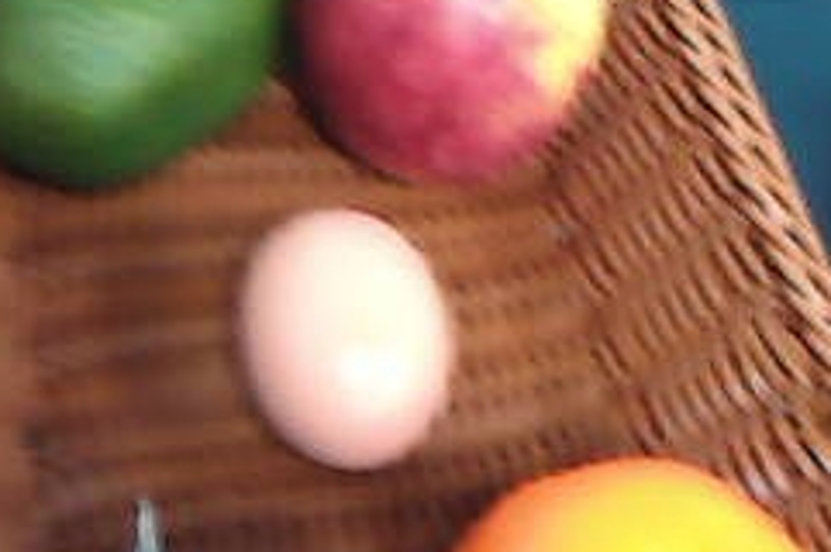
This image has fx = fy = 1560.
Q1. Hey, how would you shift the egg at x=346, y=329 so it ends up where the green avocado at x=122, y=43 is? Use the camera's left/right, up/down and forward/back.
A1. 4.8 cm left, 5.9 cm up, 0.9 cm forward.

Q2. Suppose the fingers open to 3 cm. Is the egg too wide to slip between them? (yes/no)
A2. Yes.

